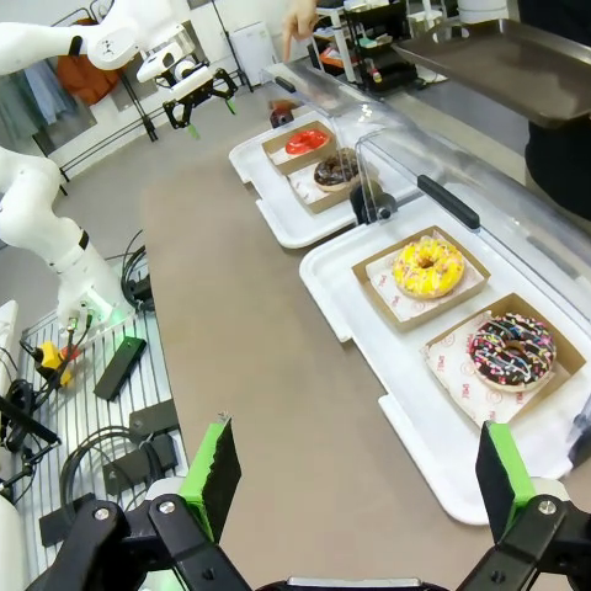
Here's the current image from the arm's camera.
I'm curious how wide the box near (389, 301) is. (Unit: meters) Roughly 0.146 meters.
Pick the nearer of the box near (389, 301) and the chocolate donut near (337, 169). The box.
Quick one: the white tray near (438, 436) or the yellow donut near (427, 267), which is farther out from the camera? The yellow donut.
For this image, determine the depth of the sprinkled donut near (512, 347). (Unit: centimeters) Roughly 45.4 centimeters.
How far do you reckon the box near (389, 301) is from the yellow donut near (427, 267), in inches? Roughly 2.6 inches.
